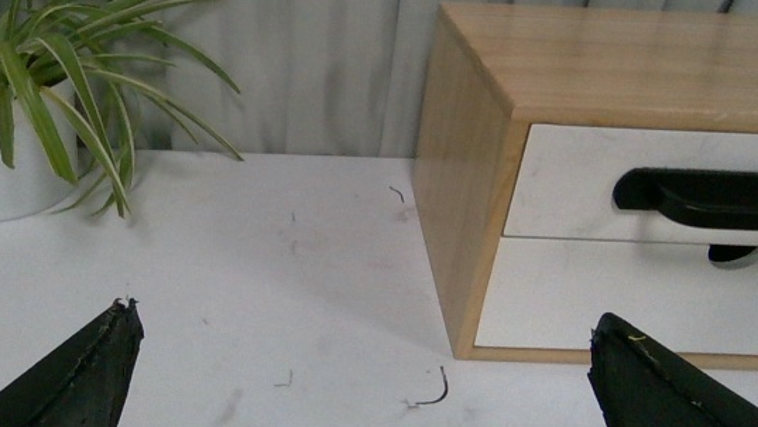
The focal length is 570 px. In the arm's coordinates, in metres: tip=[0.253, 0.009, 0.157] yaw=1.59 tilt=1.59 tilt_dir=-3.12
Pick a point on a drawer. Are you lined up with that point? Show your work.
Drawer: at (575, 181)
Going straight down, the gripper lands: below the image
Error right in the image ≈ 0.159 m
Error up in the image ≈ 0.223 m
Image right, in the arm's axes = (cos(yaw), sin(yaw)) = (cos(1.59), sin(1.59)) = (-0.019, 1.000)
Image up, in the arm's axes = (-sin(yaw), cos(yaw)) = (-1.000, -0.019)
Move = error right · image right + error up · image up = 0.159 · (-0.019, 1.000) + 0.223 · (-1.000, -0.019) = (-0.226, 0.155) m
Goal = tip + move = (0.253, 0.009) + (-0.226, 0.155) = (0.027, 0.164) m
Distance to move = √((-0.226)² + 0.155²) = 0.274 m
Lined up (within 0.02 m)? 0.274 ≥ 0.02, so no
